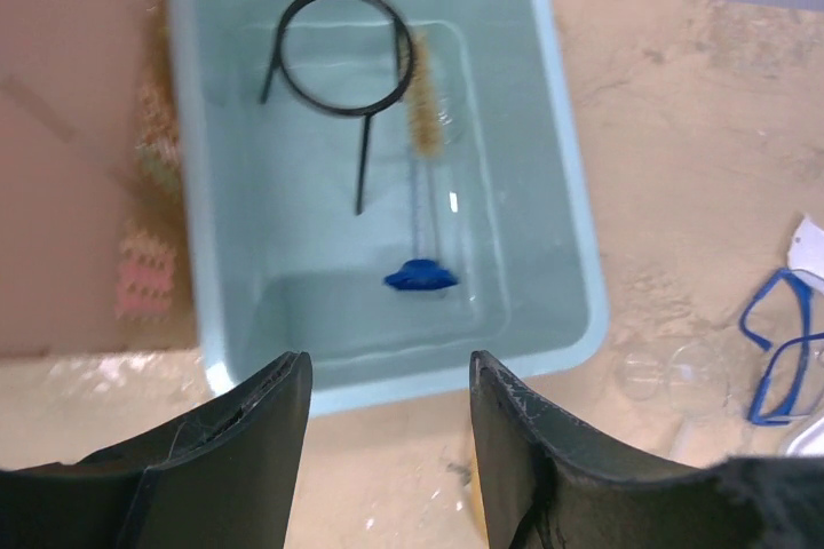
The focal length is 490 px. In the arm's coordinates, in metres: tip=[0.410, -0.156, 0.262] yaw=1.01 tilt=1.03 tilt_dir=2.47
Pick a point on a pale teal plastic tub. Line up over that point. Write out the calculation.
Pale teal plastic tub: at (294, 260)
Where the gripper would land: (343, 367)
Offset right in the image ≈ -0.040 m
Offset up in the image ≈ 0.081 m
Image right, in the arm's axes = (cos(yaw), sin(yaw)) = (cos(1.01), sin(1.01)) = (0.532, 0.847)
Image up, in the arm's axes = (-sin(yaw), cos(yaw)) = (-0.847, 0.532)
Move = offset right × image right + offset up × image up = -0.040 × (0.532, 0.847) + 0.081 × (-0.847, 0.532) = (-0.090, 0.009) m
Target = tip + move = (0.410, -0.156) + (-0.090, 0.009) = (0.320, -0.147) m
Length of the move = √((-0.090)² + 0.009²) = 0.090 m
Already lined up (within 0.02 m)? 0.090 ≥ 0.02, so no
